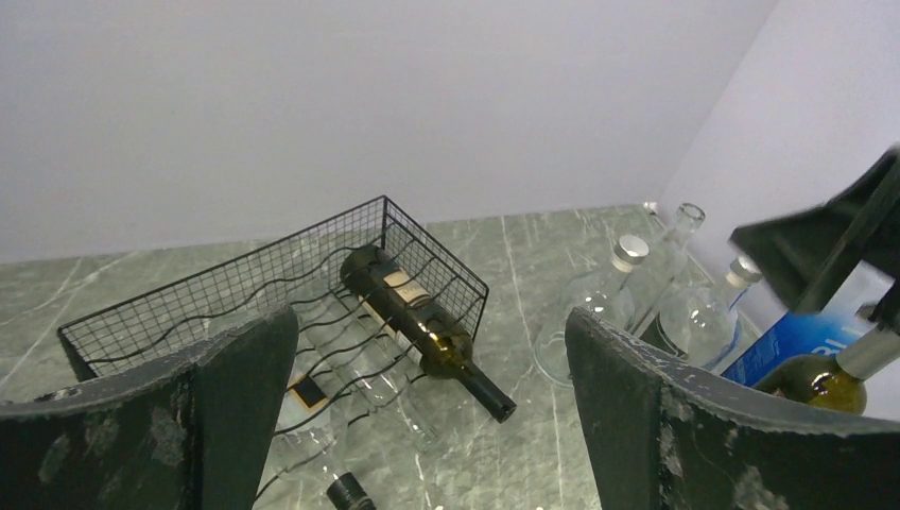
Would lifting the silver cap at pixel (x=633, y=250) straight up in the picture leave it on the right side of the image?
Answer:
Yes
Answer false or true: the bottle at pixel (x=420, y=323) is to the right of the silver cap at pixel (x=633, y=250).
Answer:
False
